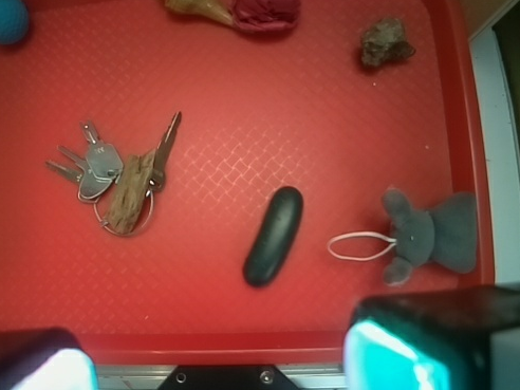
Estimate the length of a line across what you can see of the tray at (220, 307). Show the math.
True size: about 24.7 cm
Edges: (213, 24), (216, 361)
Apparent size = sqrt((216 - 213)^2 + (361 - 24)^2) = 337 px
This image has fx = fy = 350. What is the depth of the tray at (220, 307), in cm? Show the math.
Distance = focal length * true size / apparent size = 350 * 24.7 / 337 = 25.7 cm
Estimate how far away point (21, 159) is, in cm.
26.7
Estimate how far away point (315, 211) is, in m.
0.249
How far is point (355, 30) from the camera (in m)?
0.255
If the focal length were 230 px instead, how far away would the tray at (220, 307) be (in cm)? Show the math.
Distance = focal length * true size / apparent size = 230 * 24.7 / 337 = 16.9 cm
